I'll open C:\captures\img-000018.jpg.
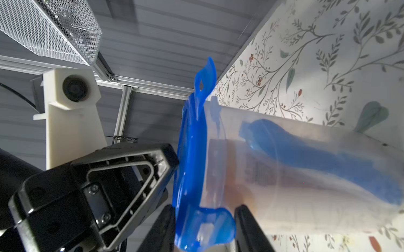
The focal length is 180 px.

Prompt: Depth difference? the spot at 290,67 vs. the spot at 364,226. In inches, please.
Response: 5.0 inches

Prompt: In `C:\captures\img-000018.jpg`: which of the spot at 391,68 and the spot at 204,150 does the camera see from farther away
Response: The spot at 391,68

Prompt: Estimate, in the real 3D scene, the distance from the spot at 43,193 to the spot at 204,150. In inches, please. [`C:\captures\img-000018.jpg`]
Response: 4.3 inches

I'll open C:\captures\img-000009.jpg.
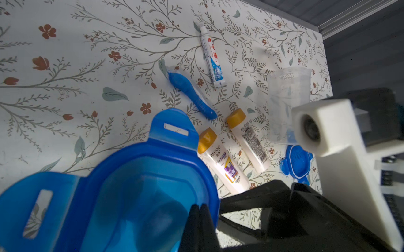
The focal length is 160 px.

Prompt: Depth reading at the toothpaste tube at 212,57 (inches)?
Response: 11.1 inches

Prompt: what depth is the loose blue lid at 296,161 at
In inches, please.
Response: 15.2 inches

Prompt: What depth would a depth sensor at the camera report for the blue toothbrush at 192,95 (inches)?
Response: 10.1 inches

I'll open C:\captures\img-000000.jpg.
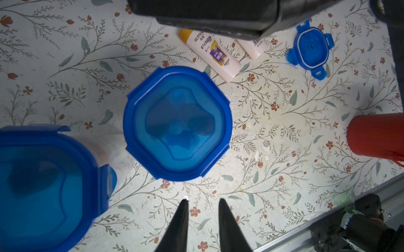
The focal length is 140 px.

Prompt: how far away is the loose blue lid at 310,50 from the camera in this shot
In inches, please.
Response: 12.1 inches

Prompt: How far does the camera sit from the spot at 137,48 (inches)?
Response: 9.4 inches

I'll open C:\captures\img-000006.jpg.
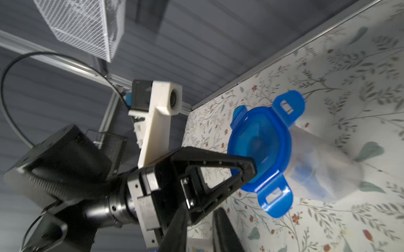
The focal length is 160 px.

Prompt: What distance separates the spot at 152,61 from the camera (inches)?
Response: 23.6 inches

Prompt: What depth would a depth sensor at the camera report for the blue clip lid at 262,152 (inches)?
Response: 6.4 inches

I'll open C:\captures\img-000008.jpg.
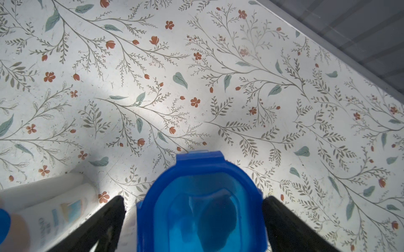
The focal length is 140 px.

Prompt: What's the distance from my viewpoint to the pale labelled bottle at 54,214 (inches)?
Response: 5.4 inches

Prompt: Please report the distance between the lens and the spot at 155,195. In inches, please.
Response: 3.4 inches

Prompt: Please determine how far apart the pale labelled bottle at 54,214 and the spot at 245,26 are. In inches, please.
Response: 15.1 inches

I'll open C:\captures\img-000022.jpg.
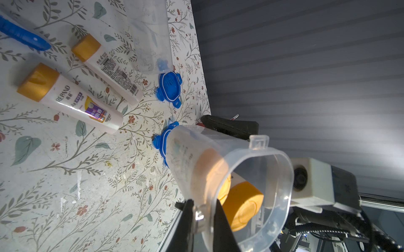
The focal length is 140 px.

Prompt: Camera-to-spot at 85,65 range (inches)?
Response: 8.8 inches

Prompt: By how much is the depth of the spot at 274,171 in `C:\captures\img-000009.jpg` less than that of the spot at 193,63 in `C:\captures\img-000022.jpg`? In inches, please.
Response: 7.4 inches

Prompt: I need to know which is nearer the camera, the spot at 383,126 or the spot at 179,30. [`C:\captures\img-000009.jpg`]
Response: The spot at 383,126

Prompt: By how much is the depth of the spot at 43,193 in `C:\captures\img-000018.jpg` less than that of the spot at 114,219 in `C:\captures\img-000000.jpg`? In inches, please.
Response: 4.3 inches

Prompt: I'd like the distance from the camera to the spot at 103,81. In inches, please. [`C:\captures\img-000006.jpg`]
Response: 30.1 inches

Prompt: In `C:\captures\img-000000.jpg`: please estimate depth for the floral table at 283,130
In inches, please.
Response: 11.7 inches

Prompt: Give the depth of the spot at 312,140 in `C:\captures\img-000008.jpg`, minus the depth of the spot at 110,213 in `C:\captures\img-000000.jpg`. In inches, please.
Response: 1.6 inches

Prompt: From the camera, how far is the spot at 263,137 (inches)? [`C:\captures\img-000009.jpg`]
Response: 13.6 inches

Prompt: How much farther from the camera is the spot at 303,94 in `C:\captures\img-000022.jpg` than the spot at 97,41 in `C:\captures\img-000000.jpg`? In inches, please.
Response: 12.5 inches

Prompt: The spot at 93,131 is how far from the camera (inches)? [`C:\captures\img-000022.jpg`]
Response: 9.2 inches

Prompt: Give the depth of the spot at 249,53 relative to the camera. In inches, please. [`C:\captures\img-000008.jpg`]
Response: 10.9 inches

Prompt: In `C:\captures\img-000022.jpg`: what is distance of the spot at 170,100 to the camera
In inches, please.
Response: 15.7 inches

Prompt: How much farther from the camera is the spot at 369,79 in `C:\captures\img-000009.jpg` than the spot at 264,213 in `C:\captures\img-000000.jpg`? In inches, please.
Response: 8.3 inches

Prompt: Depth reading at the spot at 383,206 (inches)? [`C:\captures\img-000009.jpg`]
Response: 3.2 inches

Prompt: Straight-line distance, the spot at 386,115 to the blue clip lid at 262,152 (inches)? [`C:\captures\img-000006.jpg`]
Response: 6.7 inches

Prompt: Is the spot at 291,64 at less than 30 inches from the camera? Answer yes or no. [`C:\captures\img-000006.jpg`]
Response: Yes

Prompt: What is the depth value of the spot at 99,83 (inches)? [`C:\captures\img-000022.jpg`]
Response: 9.5 inches

